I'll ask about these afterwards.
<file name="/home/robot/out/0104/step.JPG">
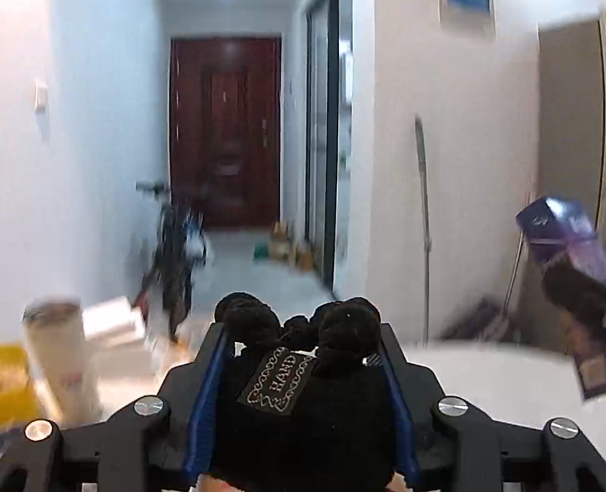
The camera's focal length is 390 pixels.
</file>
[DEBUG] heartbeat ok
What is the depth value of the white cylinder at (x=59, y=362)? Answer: approx. 0.39 meters
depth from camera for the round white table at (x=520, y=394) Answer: approx. 0.51 meters
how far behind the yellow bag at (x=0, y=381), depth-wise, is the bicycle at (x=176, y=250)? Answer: approx. 2.05 meters
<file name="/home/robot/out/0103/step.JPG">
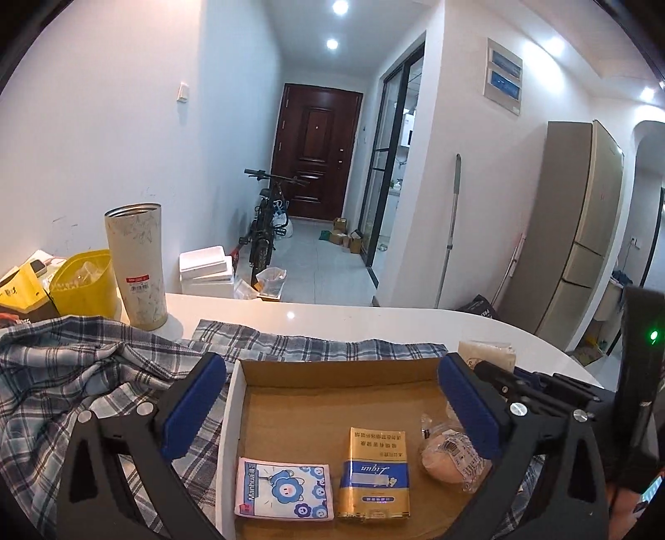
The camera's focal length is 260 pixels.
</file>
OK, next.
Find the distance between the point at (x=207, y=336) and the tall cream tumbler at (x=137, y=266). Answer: approx. 0.13 meters
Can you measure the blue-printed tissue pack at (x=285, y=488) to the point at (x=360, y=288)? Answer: approx. 2.08 meters
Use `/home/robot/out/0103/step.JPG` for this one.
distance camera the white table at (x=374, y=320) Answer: approx. 0.42 meters
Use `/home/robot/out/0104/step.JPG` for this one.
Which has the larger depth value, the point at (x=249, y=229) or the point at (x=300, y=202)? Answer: the point at (x=249, y=229)
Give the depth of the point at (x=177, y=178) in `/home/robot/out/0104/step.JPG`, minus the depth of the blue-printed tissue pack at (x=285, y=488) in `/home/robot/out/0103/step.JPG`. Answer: 3.81 meters
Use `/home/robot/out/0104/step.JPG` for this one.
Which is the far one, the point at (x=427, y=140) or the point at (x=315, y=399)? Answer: the point at (x=427, y=140)
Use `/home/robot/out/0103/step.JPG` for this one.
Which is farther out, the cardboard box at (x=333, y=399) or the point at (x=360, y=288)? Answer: the point at (x=360, y=288)
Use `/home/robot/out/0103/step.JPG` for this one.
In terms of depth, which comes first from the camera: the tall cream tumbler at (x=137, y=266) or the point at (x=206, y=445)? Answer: the point at (x=206, y=445)
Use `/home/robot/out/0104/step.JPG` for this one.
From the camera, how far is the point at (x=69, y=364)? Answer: approx. 0.40 meters
